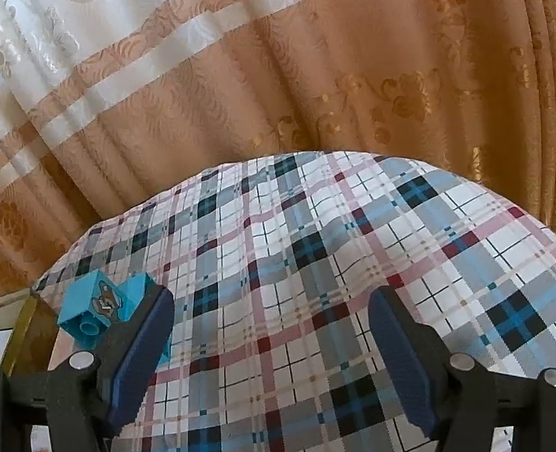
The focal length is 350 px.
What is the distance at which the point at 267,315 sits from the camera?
20.5 centimetres

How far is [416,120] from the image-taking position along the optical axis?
48.5 centimetres

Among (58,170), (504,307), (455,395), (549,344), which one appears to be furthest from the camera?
(58,170)

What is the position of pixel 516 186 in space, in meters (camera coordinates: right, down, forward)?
(0.441, -0.063, 0.528)

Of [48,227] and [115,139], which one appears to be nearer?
[115,139]

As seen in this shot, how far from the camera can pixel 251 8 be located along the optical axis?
0.339 m

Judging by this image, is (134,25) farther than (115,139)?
No

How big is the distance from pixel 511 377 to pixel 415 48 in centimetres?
46.5

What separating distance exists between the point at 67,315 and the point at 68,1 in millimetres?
339

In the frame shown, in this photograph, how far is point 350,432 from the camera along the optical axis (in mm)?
132

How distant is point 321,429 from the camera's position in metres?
0.139

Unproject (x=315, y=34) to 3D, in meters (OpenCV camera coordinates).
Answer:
(0.043, -0.217, 0.350)

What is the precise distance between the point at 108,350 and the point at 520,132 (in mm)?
604

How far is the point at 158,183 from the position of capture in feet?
1.388

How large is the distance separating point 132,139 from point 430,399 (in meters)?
0.409

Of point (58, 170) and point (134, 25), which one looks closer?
point (134, 25)

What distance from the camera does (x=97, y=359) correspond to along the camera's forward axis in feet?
0.243

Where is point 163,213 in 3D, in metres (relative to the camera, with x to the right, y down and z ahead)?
(-0.119, -0.012, 0.348)

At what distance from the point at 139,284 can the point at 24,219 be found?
0.423 metres

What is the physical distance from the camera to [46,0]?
267 millimetres

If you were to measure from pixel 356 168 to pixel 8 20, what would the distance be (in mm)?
452

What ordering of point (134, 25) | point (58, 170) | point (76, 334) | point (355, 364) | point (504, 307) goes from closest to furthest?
point (504, 307) < point (355, 364) < point (76, 334) < point (134, 25) < point (58, 170)

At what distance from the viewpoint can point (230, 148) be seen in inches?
15.56
